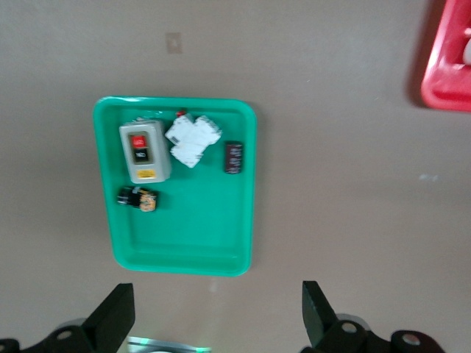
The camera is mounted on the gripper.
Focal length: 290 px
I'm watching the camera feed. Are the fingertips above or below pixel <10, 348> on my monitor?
Above.
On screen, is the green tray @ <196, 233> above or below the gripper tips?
Above.
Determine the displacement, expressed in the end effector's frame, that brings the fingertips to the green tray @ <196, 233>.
Left 70 millimeters, then down 77 millimeters, then forward 386 millimeters.
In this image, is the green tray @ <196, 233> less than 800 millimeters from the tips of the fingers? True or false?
True.
